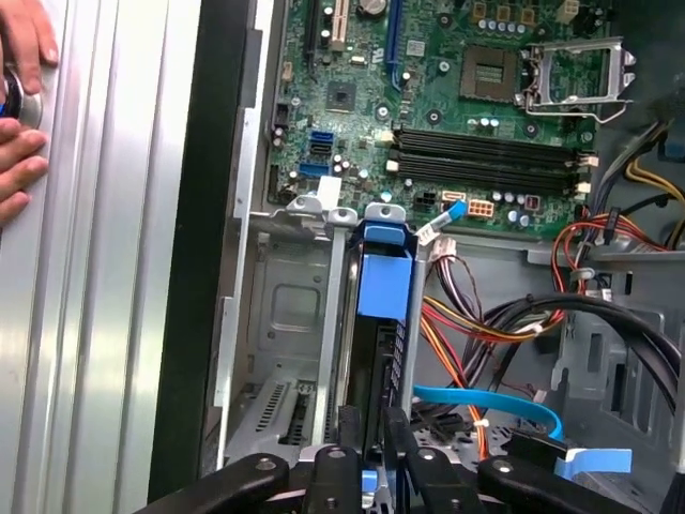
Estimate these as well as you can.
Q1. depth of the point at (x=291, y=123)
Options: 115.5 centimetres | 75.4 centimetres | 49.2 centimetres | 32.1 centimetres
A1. 32.1 centimetres

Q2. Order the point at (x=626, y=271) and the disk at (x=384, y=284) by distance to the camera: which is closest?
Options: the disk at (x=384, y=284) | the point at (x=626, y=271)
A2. the disk at (x=384, y=284)

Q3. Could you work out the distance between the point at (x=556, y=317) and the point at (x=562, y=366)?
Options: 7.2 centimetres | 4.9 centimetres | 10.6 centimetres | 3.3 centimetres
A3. 3.3 centimetres

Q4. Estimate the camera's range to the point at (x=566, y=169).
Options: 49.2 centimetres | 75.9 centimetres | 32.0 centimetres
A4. 32.0 centimetres

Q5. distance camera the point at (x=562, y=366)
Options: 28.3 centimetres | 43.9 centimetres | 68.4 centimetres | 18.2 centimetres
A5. 28.3 centimetres

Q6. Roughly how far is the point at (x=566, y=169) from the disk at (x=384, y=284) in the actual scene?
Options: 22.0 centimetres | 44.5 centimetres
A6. 22.0 centimetres

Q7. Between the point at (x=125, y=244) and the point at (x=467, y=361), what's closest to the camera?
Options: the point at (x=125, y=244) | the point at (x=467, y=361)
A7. the point at (x=467, y=361)

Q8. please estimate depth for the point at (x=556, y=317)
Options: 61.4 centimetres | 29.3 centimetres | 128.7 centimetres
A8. 29.3 centimetres

